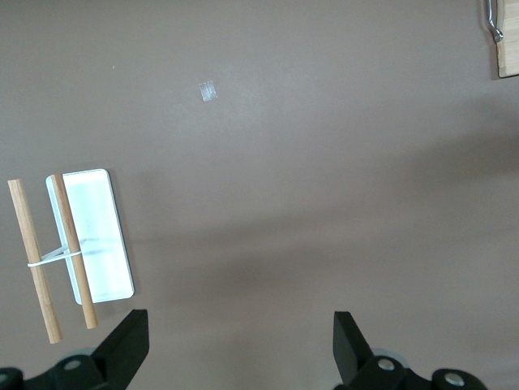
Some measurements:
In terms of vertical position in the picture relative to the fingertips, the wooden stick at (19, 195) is further up.
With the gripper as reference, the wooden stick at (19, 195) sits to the left.
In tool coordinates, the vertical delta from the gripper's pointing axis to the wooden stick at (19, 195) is 4.4 centimetres up.
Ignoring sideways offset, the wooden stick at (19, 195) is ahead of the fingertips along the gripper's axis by 25.9 centimetres.
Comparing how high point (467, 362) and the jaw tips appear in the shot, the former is lower.
